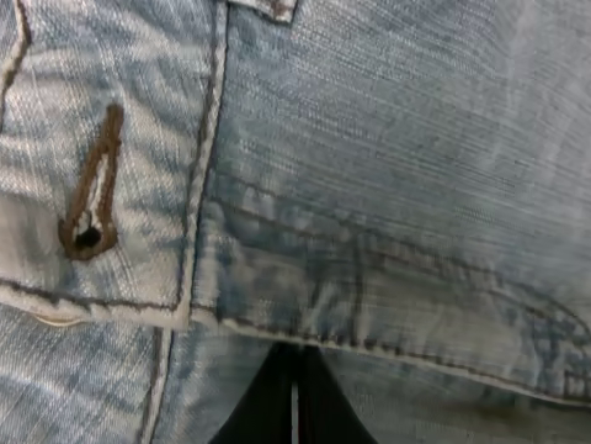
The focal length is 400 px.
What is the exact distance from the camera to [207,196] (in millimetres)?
95

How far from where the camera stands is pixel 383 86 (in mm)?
109

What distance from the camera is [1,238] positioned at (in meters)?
0.081

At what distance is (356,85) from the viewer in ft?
0.351

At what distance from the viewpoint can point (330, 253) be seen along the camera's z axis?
0.110 metres

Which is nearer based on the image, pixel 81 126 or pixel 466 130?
pixel 81 126

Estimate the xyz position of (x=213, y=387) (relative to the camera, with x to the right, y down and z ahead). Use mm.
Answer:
(-20, 41, 99)

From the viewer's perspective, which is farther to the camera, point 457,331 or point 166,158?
point 457,331

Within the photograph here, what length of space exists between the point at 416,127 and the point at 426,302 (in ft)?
0.169

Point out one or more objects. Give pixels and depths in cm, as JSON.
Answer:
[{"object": "buttonhole", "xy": [89, 185], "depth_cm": 8.7}]

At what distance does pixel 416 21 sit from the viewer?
10.7cm

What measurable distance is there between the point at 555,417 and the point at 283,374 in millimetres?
109

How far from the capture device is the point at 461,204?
123 millimetres

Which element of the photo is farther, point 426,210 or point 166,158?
point 426,210

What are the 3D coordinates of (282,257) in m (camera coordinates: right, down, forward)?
(-0.003, 0.009, 0.103)

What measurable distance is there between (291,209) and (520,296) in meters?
0.088

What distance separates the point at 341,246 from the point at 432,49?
6.0cm

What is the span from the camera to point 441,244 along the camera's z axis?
0.125 metres
